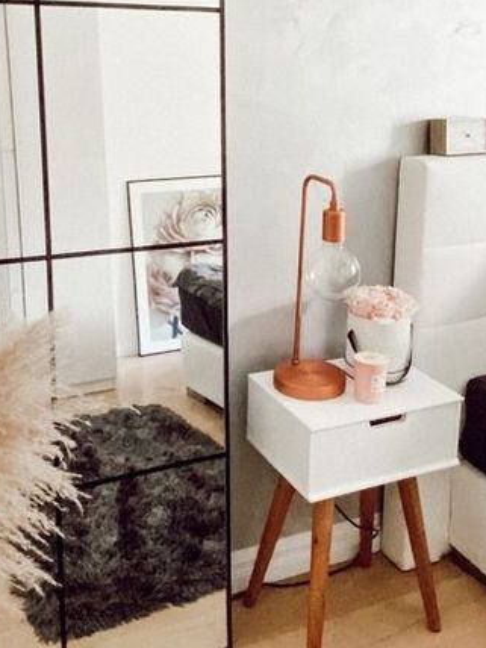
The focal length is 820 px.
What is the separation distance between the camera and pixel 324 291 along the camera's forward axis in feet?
5.98

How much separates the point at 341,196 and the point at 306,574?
1.00 meters

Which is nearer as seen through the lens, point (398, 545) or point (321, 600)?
point (321, 600)

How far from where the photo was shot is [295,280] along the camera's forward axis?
2.02m

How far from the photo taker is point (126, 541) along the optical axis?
1873 millimetres

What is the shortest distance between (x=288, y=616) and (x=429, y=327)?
2.57 ft

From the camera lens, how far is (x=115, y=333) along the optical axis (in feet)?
5.78

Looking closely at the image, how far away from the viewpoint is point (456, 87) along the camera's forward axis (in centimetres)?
206

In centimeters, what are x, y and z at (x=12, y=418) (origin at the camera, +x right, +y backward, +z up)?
(-32, -116, -13)

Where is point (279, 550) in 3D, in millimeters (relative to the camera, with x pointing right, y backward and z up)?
(92, -2192, -571)

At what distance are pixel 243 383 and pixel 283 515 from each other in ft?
1.05

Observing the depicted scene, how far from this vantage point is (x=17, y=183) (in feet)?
5.17

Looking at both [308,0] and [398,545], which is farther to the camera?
[398,545]

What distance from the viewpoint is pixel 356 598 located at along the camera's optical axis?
215 cm

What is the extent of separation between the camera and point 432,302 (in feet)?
6.68

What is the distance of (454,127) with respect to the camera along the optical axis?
6.53ft

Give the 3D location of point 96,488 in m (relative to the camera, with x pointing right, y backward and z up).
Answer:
(-0.32, -1.80, -0.34)

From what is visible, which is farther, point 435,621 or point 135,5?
point 435,621

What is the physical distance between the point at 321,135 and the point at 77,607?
1195mm

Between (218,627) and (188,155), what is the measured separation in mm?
1084

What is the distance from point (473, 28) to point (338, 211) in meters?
0.72
